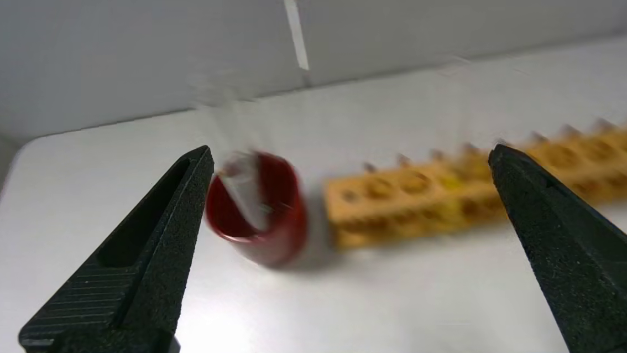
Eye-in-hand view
Estimate the camera's range to the point at (113,77).
=> 0.418 m
Which is farther out, the point at (235,280) or the point at (78,71)?
=> the point at (78,71)
Let me know whether the point at (211,322) is farther from the camera than 0.7 m.
=> no
Looking at this photo, is the point at (414,19) farther from the camera than the point at (362,316)?
=> yes
How far is the point at (433,309) from the point at (78,71)?
=> 0.450 m
If you measured straight from the point at (235,280) to the point at (113,77) with a ruler, what would you get?
=> 0.276 m
What's the camera depth reading for the point at (433,309)?
=> 0.311 m
